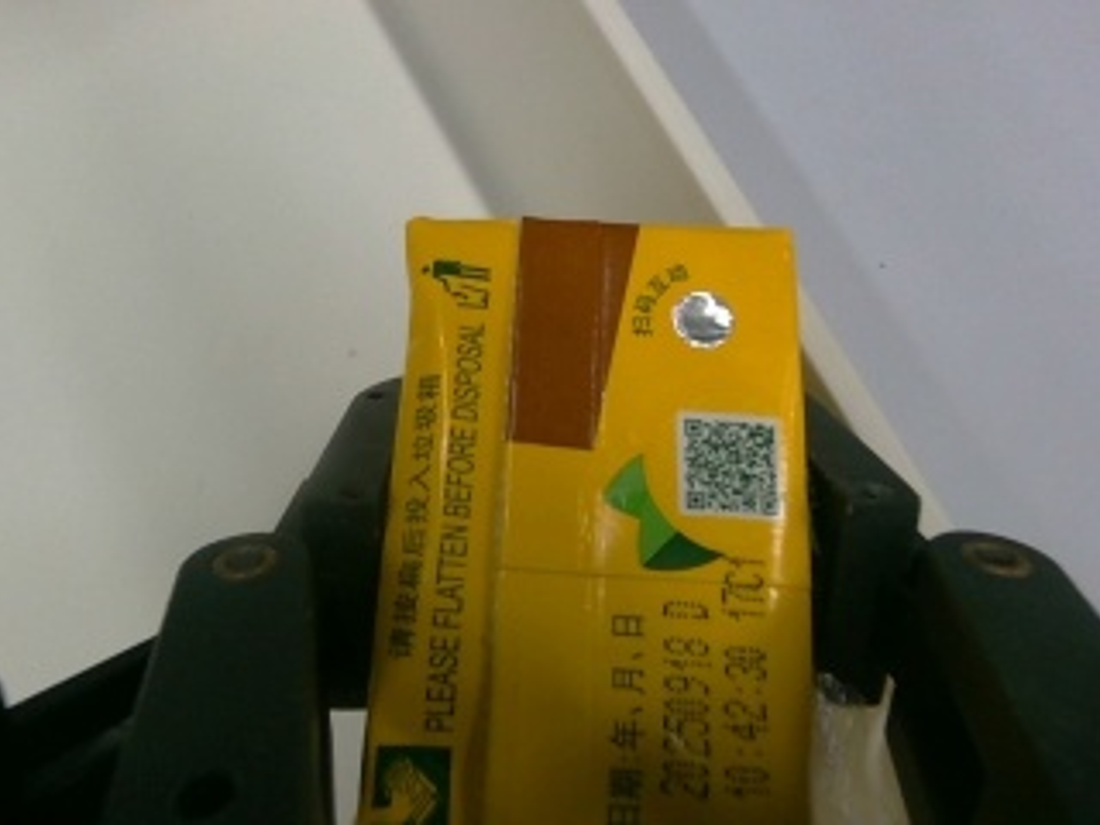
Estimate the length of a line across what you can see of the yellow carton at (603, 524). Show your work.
True size ≈ 4.2 cm
Opposite edges: (390, 519), (805, 529)
Size in the image = √((805 - 390)² + (529 - 519)²) = 415 px
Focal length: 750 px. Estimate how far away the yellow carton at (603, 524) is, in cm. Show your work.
Distance from the camera = focal length · true size / size in the image = 750 · 4.2 / 415 = 7.6 cm
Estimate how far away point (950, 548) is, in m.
0.074
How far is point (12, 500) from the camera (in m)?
0.182
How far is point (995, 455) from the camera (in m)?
0.176
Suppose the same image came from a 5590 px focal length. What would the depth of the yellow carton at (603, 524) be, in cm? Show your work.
Distance from the camera = focal length · true size / size in the image = 5590 · 4.2 / 415 = 56.6 cm
